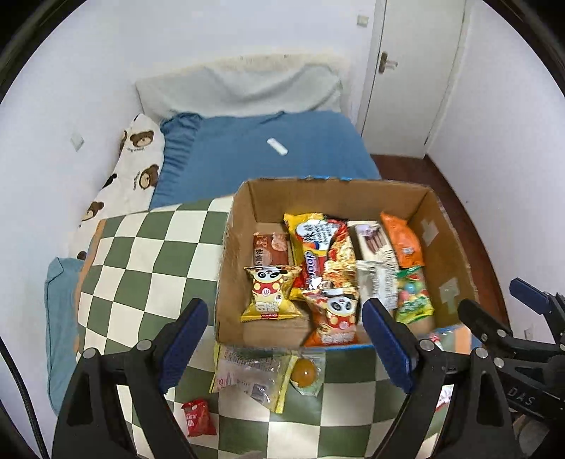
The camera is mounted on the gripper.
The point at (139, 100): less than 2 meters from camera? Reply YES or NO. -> YES
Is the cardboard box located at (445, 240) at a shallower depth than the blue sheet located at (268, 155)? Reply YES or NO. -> YES
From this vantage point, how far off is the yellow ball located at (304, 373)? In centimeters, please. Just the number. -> 26.0
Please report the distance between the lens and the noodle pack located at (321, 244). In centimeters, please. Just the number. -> 33.8
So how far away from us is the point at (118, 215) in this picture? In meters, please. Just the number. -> 0.809
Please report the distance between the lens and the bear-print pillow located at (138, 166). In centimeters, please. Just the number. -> 94.4
